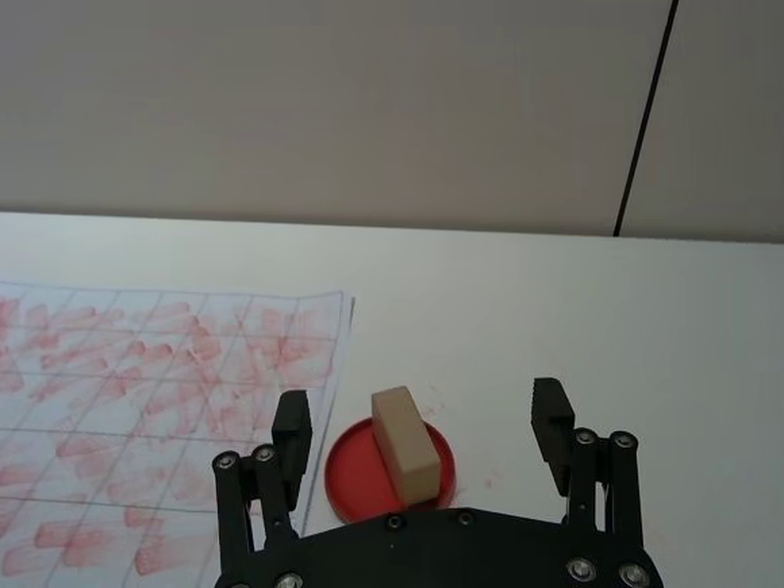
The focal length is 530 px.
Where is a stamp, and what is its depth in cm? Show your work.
Pixel: (402, 444)
Edge pixels: (385, 390), (427, 500)
Apparent size = √((427 − 385)² + (500 − 390)²) = 118 px
True size ≈ 5.4 cm
Depth = focal length × true size ÷ apparent size = 530 × 5.4 ÷ 118 = 24.3 cm
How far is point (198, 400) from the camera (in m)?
0.31
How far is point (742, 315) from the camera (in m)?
0.38
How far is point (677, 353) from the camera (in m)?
0.35
